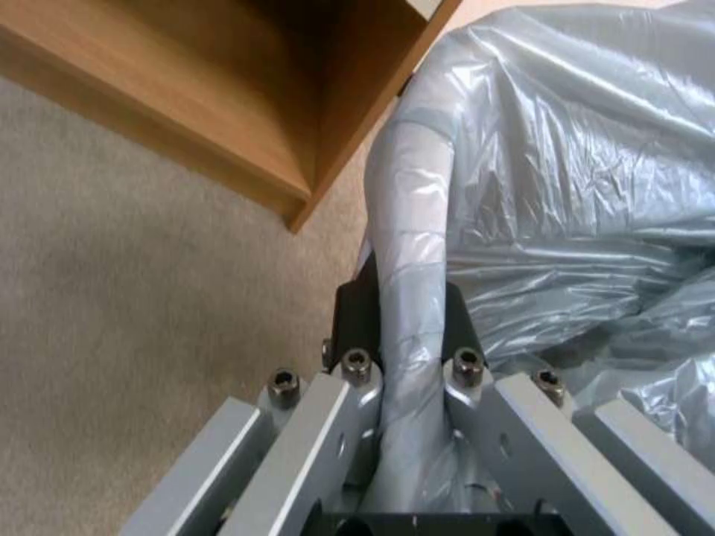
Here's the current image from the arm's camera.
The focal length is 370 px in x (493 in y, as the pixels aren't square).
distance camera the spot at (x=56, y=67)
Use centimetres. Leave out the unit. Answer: 32.4
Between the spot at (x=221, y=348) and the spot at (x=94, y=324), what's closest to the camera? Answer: spot at (x=94, y=324)
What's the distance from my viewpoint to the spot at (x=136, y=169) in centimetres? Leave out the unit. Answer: 39.8
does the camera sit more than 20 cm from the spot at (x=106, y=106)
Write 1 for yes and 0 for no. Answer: 1
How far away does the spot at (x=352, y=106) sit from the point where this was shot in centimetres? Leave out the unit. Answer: 40.3
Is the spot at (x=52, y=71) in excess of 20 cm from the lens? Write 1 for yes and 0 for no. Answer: 1
